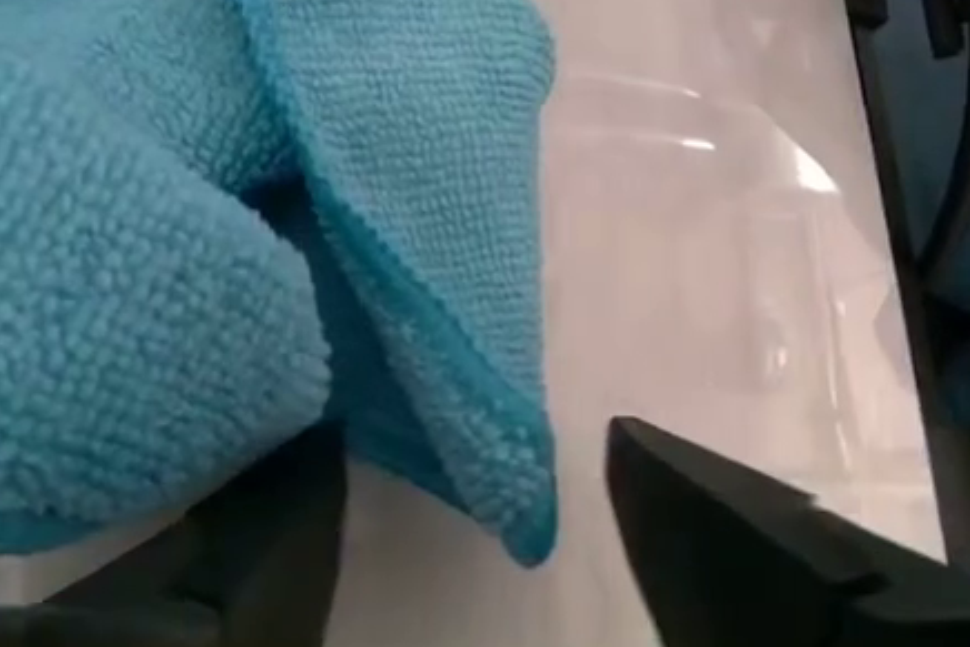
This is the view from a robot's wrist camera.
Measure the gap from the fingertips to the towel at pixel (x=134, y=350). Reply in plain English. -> 0.059 metres in a straight line.
